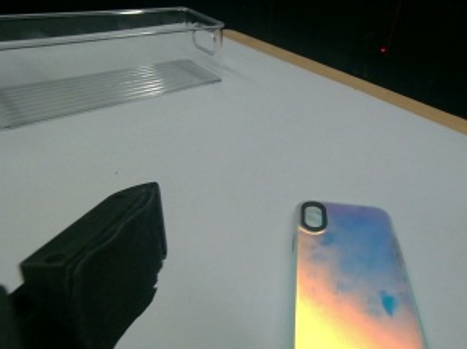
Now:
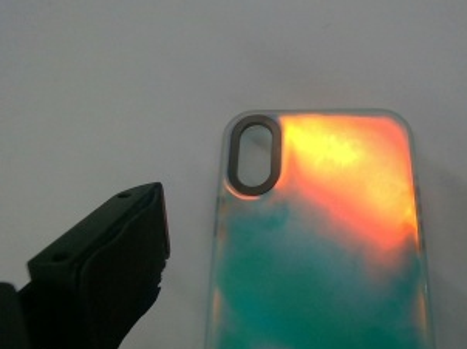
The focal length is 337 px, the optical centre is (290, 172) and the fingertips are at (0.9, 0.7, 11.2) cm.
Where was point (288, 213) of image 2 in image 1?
[335, 241]
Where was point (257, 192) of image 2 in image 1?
[317, 229]
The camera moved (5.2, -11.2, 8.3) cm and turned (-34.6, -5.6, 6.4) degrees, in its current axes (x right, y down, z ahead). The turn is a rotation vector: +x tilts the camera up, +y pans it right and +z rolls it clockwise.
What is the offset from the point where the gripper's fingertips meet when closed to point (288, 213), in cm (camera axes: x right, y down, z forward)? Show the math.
Same point in image 1: (335, 241)
Lens distortion: small
Without the rotation = (335, 241) rotated by (34.6, 5.6, -6.4) degrees = (370, 20)
Disparity in y = 20 - 213 = -193 px
Pixels from centre = 20 - 172 = -152 px
Depth = (focal length · move down - pixels from centre · move ahead) / disparity = (337 · (-11.2) - (-152) · 8.3) / (-193) = (-3774.4 - (-1261.6)) / (-193) = -2512.8 / (-193) = 13.0 cm
Right of the camera = (x - centre x) · depth / focal length = (288 - 290) · 13.0 / 337 = -0.1 cm
Down from the camera = (y - centre y) · depth / focal length = (213 - 172) · 13.0 / 337 = 1.6 cm
From the fingertips = (right, down, depth) - fingertips = (-0.1, 1.6, 13.0) - (0.9, 0.7, 11.2) = (-1.0, 0.9, 1.8) cm
Is that point where the fingertips would close? maybe
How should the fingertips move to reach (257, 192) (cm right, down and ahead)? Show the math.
Same point in image 1: (317, 229)
Lens distortion: small
Without the rotation = (317, 229) rotated by (34.6, 5.6, -6.4) degrees = (350, 8)
Disparity in y = 8 - 192 = -184 px
Pixels from centre = 8 - 172 = -164 px
Depth = (focal length · move down - pixels from centre · move ahead) / disparity = (337 · (-11.2) - (-164) · 8.3) / (-184) = (-3774.4 - (-1361.2)) / (-184) = -2413.2 / (-184) = 13.1 cm
Right of the camera = (x - centre x) · depth / focal length = (257 - 290) · 13.1 / 337 = -1.3 cm
Down from the camera = (y - centre y) · depth / focal length = (192 - 172) · 13.1 / 337 = 0.8 cm
From the fingertips = (right, down, depth) - fingertips = (-1.3, 0.8, 13.1) - (0.9, 0.7, 11.2) = (-2.2, 0.1, 1.9) cm
Is that point where the fingertips would close? no
